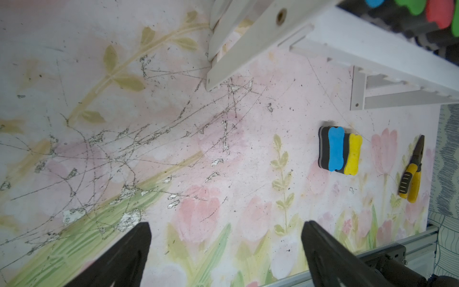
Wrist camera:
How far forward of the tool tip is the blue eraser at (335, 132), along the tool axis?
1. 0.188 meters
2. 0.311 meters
1. 0.188 meters

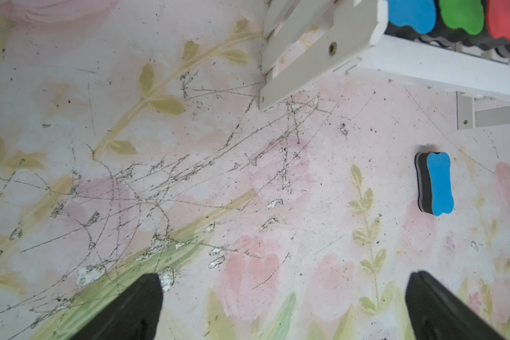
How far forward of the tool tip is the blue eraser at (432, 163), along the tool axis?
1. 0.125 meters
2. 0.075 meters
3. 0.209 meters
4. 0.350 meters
3. 0.209 meters

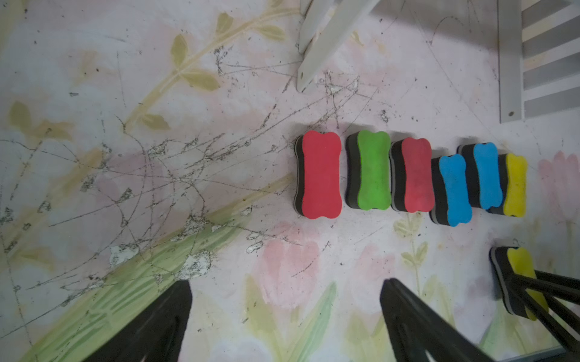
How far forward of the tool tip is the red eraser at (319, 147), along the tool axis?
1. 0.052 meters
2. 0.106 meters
2. 0.106 meters

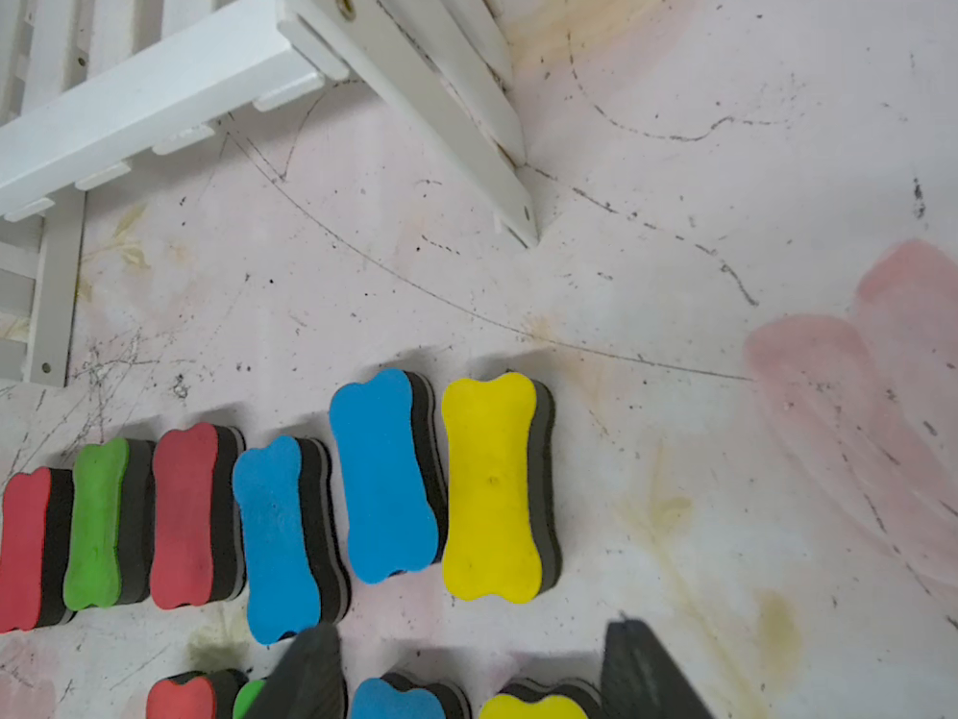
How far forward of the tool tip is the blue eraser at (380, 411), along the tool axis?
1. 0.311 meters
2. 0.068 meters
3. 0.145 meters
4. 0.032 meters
3. 0.145 meters

